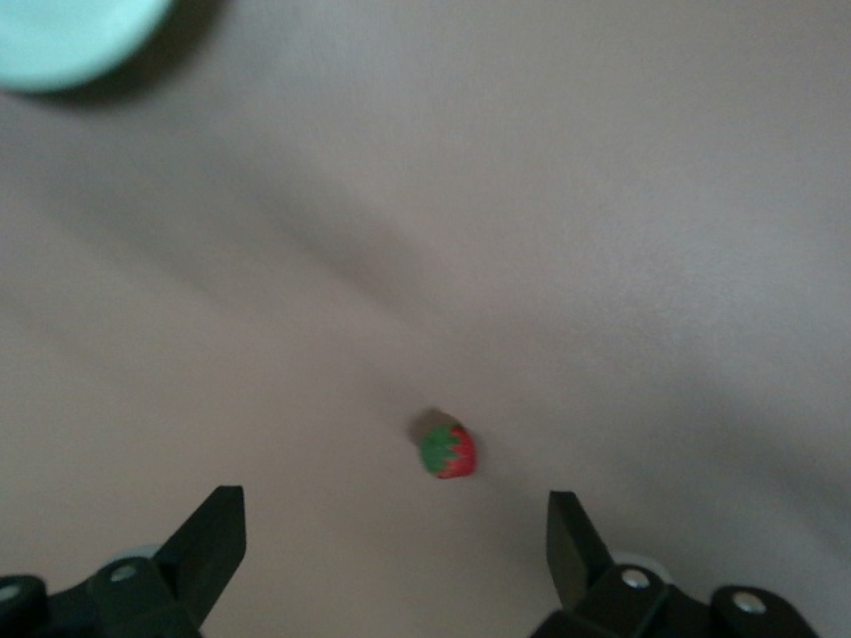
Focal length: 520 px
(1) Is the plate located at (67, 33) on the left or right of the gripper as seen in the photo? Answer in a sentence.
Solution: Aligning the TCP with the plate located at (67, 33) requires a shift to the left.
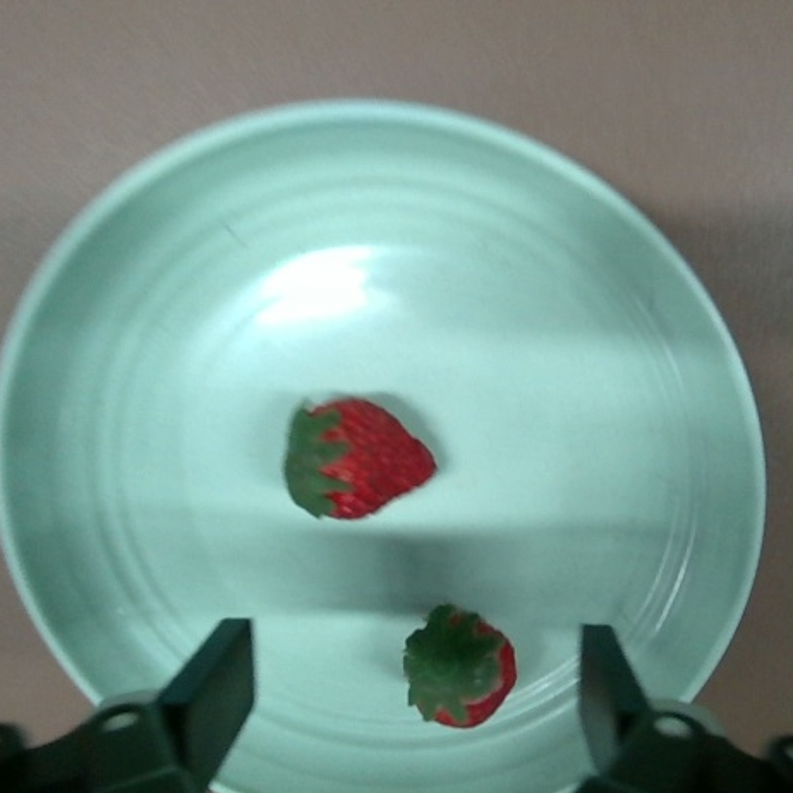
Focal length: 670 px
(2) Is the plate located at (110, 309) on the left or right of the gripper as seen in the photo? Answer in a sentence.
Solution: Aligning the TCP with the plate located at (110, 309) requires a shift to the left.
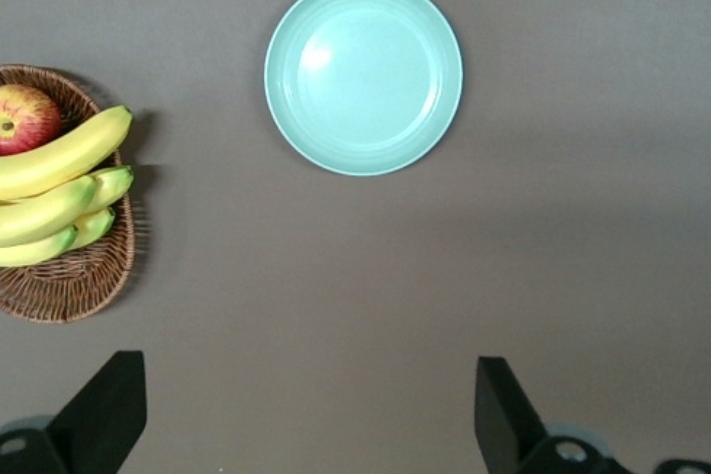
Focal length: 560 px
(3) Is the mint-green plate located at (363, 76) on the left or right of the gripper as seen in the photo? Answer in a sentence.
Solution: Aligning the TCP with the mint-green plate located at (363, 76) requires a shift to the right.
